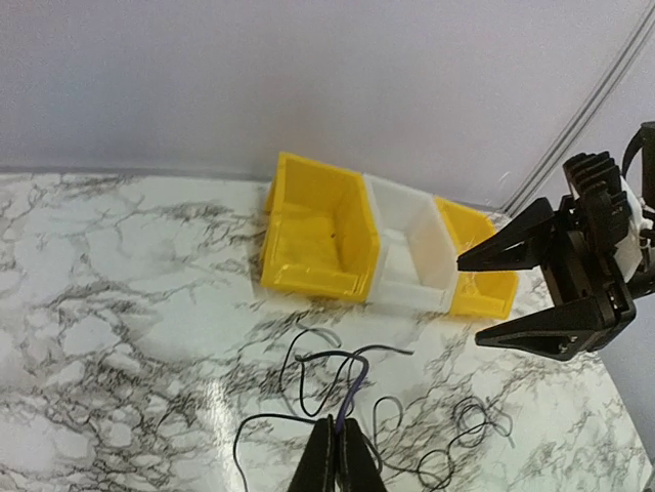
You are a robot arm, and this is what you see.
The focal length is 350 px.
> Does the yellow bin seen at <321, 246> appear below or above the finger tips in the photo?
above
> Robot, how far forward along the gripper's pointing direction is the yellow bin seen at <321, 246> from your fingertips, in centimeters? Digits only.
35.9
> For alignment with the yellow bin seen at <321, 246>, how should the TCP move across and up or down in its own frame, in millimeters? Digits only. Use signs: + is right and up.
-18, -97
